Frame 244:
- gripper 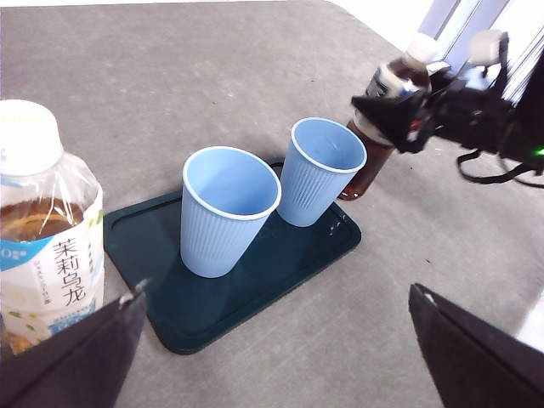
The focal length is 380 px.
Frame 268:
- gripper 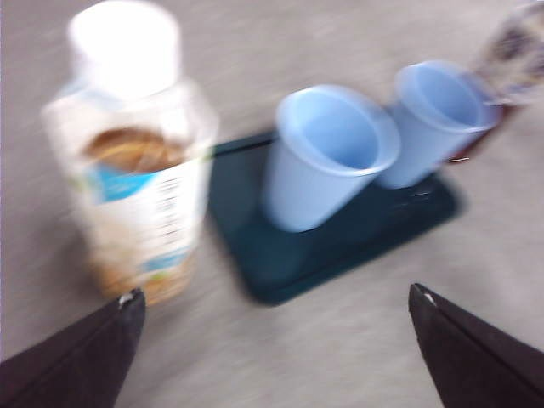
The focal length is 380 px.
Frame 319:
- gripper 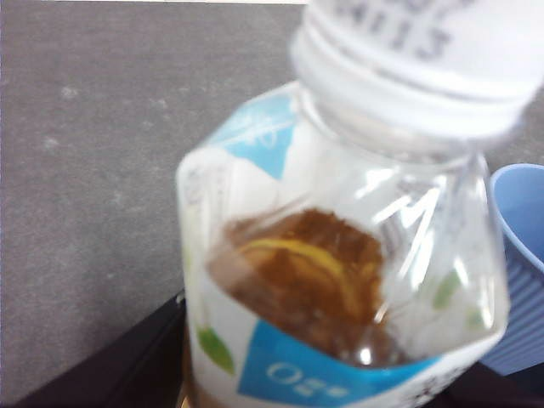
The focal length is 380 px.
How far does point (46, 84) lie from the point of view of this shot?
The range from the camera to point (46, 84) is 360 millimeters.
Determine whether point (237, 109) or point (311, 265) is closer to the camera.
Of point (237, 109) and point (311, 265), the lower depth value goes to point (311, 265).
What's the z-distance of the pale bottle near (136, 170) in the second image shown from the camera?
The pale bottle near (136, 170) in the second image shown sits 152 millimeters from the camera.
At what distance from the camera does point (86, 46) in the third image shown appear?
Seen from the camera, point (86, 46) in the third image shown lies at a depth of 416 millimeters.
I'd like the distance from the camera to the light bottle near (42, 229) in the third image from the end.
Measured from the camera, the light bottle near (42, 229) in the third image from the end is 178 millimeters away.
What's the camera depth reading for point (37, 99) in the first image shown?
Measured from the camera, point (37, 99) in the first image shown is 473 millimeters away.
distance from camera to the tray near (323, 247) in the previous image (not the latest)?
The tray near (323, 247) in the previous image (not the latest) has a depth from the camera of 353 millimeters.
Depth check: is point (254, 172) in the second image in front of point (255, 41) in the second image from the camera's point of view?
yes
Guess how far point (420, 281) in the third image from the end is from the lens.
In camera coordinates, point (420, 281) in the third image from the end has a depth of 471 millimeters.
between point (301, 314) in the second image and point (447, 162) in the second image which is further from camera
Of point (301, 314) in the second image and point (447, 162) in the second image, the camera is farther from point (447, 162) in the second image.
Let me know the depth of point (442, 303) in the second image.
Looking through the camera, point (442, 303) in the second image is about 105 millimeters away.
